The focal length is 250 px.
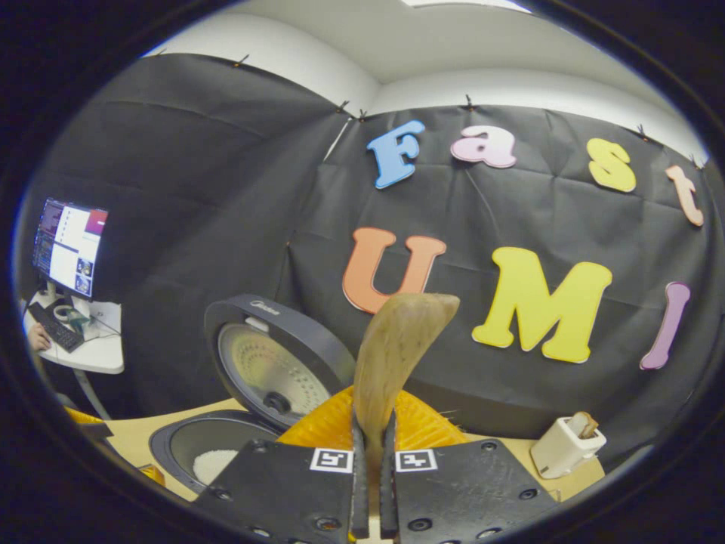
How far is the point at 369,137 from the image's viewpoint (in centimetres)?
111.4

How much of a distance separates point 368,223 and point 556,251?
679 millimetres

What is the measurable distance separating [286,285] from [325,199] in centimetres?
47.6

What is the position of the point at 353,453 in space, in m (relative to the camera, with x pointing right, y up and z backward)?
(-0.004, -0.072, -0.065)

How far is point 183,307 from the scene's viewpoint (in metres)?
0.81

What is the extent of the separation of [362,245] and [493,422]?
0.81 meters

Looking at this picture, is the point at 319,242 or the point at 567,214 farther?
the point at 319,242

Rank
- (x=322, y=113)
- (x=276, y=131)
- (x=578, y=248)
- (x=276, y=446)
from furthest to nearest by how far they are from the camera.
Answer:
(x=322, y=113) → (x=276, y=131) → (x=578, y=248) → (x=276, y=446)

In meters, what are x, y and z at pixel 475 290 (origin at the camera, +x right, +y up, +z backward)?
(0.327, -0.055, -0.669)

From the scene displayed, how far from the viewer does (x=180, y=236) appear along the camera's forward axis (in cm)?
82.2

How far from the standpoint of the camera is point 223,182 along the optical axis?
89.7 centimetres

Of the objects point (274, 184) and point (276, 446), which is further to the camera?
point (274, 184)

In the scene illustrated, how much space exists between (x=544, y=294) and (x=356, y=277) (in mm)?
617

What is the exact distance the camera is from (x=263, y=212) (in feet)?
3.37

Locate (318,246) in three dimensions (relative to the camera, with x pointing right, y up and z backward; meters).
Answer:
(-0.182, 0.122, -1.021)

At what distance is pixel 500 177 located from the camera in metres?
0.69

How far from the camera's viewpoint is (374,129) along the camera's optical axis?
110.9 cm

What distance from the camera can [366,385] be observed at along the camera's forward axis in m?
0.09

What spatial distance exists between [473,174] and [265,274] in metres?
0.95

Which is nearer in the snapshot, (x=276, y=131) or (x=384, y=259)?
(x=384, y=259)

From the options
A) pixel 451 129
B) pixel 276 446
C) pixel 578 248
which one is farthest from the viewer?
pixel 451 129

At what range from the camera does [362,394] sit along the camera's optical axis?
3.64 inches

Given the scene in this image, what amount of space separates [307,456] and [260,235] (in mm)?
1089
